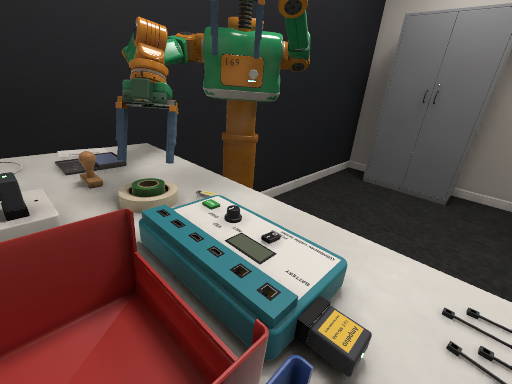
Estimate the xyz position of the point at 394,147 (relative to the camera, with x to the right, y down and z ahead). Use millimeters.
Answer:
(1587, -510, 2898)

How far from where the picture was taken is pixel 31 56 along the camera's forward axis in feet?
3.306

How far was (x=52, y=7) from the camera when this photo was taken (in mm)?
1007

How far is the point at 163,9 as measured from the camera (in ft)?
4.260

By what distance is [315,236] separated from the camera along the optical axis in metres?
0.447

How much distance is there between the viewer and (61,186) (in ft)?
1.829

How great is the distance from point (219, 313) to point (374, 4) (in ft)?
12.005

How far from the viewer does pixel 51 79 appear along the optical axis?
1.073 meters

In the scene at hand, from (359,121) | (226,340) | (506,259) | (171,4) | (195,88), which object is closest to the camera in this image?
(226,340)

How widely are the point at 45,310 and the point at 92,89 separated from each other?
1.259 metres

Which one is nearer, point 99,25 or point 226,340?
point 226,340

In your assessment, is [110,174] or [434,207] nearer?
[110,174]

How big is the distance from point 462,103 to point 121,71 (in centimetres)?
288.3

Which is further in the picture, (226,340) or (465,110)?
(465,110)

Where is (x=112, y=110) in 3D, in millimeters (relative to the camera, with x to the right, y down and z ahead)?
(-725, -412, 1277)

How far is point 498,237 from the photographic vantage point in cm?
214.4

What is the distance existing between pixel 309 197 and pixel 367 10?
2.149m

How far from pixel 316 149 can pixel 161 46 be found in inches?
102.77

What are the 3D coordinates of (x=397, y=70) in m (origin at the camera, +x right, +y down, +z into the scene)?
(1.511, -1.297, 2.701)

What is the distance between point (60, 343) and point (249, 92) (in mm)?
771

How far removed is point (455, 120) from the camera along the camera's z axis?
2.472 metres

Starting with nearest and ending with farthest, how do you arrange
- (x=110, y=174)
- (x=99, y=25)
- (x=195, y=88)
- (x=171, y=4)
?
1. (x=110, y=174)
2. (x=99, y=25)
3. (x=171, y=4)
4. (x=195, y=88)

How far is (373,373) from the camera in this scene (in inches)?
9.29
